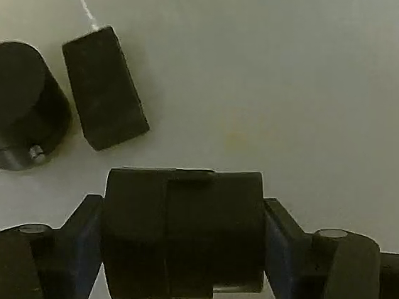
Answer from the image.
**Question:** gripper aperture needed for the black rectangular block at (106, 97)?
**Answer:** 0.033 m.

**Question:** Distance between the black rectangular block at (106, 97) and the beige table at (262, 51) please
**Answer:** 0.090 m.

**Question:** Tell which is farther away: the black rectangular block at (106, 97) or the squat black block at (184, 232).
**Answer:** The black rectangular block.

